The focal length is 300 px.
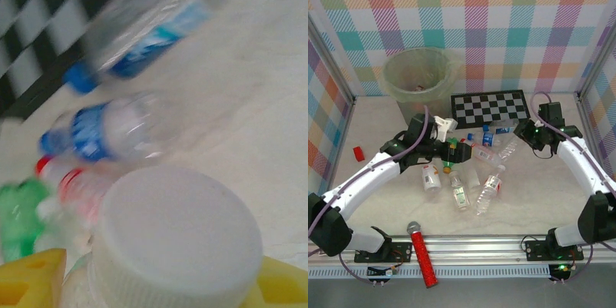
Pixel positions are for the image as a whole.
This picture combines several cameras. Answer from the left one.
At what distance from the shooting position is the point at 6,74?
0.340 m

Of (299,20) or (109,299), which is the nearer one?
(109,299)

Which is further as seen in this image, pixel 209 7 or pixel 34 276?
pixel 209 7

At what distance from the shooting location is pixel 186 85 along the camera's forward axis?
0.892ft

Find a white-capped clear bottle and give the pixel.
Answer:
(177, 231)

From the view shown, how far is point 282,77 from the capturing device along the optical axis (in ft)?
0.763

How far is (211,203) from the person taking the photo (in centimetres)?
6.8

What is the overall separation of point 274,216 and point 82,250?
7.10 inches

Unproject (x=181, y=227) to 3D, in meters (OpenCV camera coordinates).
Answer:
(0.006, 0.015, 0.062)

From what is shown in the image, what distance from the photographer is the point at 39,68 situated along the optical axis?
0.311 meters

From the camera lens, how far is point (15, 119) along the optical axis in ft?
1.319

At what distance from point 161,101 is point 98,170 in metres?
0.101

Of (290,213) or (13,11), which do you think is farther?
(13,11)

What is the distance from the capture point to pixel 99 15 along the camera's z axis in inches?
10.28

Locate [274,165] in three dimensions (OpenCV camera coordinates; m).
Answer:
(0.093, 0.009, 0.240)

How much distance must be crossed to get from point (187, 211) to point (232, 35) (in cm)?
22.0

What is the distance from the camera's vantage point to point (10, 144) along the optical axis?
411 millimetres
